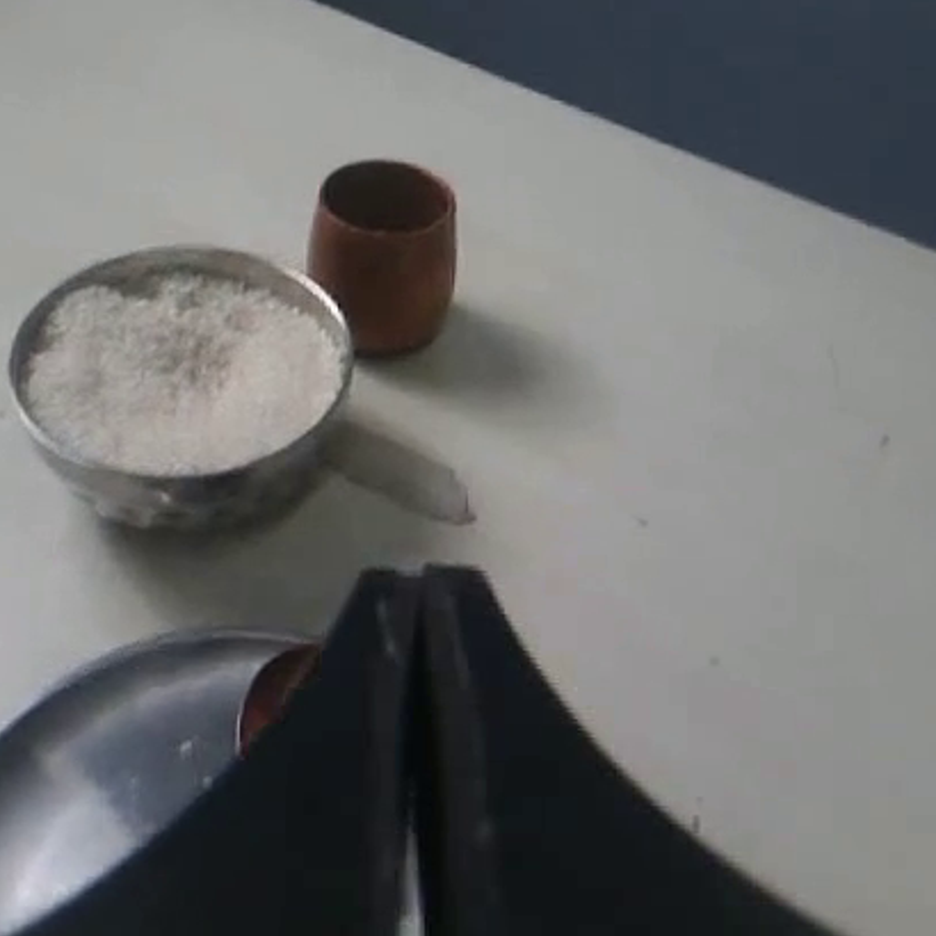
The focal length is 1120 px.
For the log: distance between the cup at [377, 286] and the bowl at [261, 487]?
~12.8 cm.

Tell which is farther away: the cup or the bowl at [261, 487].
The cup.

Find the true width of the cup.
~7.0 cm.

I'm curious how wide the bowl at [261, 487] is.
~13.2 cm.

